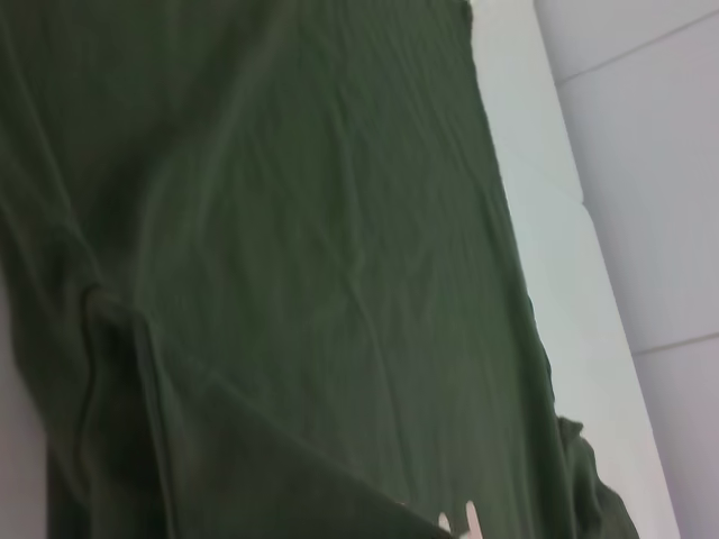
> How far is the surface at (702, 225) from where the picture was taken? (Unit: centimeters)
It's roughly 83.9 cm from the lens.
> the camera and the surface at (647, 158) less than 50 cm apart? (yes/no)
No
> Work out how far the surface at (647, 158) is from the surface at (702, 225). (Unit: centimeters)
Straight line: 10.9 cm.
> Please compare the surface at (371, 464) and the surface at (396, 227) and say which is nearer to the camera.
The surface at (371, 464), it seems.
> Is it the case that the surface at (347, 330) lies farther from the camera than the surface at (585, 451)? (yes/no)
No
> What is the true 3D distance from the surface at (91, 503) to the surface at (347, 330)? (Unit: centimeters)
That's roughly 16.0 cm.
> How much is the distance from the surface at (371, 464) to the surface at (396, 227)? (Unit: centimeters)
The distance is about 15.4 cm.
